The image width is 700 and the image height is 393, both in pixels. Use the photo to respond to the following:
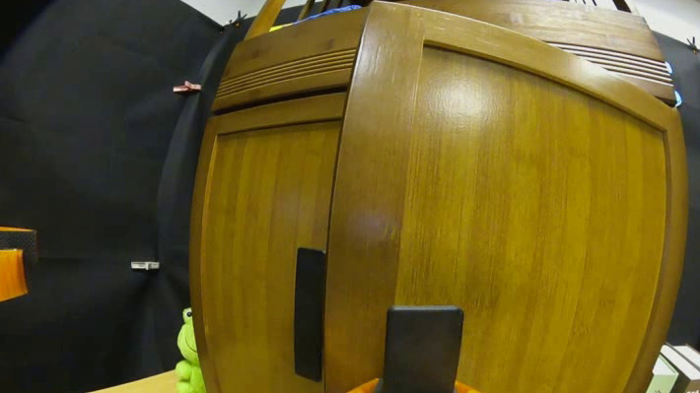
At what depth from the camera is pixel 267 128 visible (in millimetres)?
397

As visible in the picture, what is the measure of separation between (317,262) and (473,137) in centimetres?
19.2

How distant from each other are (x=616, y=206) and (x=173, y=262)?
120.8 cm

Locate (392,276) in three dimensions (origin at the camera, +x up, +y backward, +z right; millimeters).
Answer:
(-45, -151, 21)

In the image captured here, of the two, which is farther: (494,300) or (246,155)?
(246,155)

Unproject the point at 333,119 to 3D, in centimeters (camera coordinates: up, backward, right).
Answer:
(10.0, -35.3, -2.1)

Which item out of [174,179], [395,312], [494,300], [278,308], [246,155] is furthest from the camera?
[174,179]

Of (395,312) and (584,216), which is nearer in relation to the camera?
(395,312)

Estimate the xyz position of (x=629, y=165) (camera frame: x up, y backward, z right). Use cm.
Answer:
(3.5, -16.2, 19.7)

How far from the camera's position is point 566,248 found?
0.156 meters

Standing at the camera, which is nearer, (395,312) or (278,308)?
(395,312)

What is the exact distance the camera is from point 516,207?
15.6cm

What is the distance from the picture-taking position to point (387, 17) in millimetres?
160

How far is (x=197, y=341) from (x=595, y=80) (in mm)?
615

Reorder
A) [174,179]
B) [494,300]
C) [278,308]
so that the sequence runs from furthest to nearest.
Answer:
[174,179]
[278,308]
[494,300]

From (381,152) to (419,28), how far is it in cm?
9.3

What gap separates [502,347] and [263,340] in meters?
0.319

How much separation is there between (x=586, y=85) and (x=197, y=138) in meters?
1.164

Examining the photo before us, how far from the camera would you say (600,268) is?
0.518ft

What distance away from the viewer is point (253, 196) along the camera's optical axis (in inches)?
15.43

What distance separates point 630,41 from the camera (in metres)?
0.204

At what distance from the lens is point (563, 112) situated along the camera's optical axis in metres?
0.161

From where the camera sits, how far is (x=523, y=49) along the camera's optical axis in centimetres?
16.1
